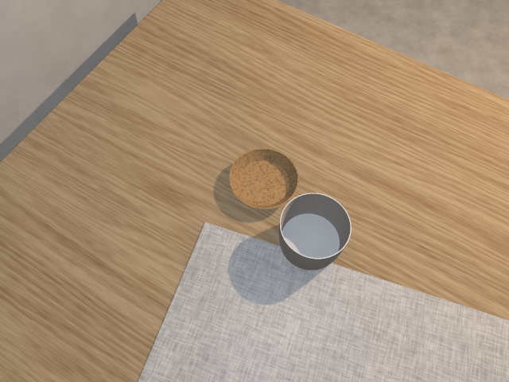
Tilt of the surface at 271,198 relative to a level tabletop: 1°
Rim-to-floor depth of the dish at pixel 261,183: 1.3 cm
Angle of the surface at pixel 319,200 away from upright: 2°
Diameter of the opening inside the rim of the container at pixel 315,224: 7.8 cm
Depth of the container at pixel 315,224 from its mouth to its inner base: 4.8 cm
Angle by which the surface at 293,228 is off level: 0°
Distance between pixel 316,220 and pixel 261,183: 8.6 cm
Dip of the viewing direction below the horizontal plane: 63°
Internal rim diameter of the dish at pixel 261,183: 8.4 cm
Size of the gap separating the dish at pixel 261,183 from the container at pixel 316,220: 1.4 cm
